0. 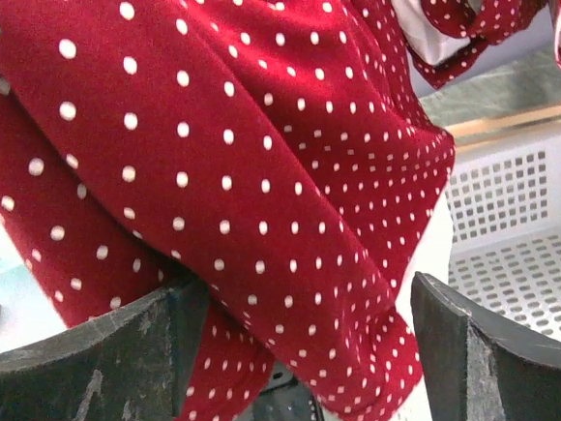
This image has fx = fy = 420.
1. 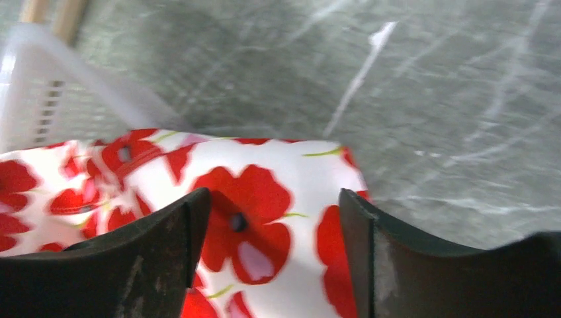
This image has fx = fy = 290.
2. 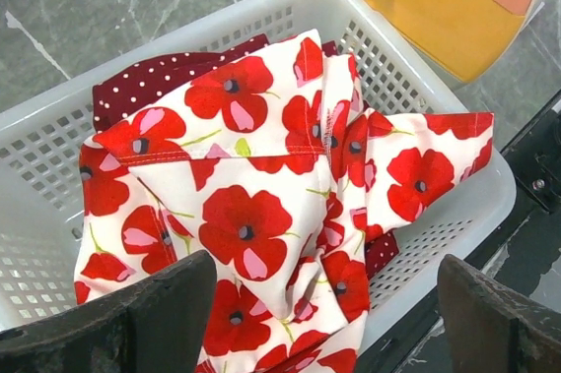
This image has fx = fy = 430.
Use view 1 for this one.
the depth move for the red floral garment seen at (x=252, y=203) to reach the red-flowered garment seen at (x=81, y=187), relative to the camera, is farther
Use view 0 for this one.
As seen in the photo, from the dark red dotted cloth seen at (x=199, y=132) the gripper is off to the right.
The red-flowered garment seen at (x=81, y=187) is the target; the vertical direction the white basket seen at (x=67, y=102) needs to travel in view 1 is down.
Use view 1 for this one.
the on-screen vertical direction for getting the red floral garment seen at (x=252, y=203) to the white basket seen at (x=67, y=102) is up
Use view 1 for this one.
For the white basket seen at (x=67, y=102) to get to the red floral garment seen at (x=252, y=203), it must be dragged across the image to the right.
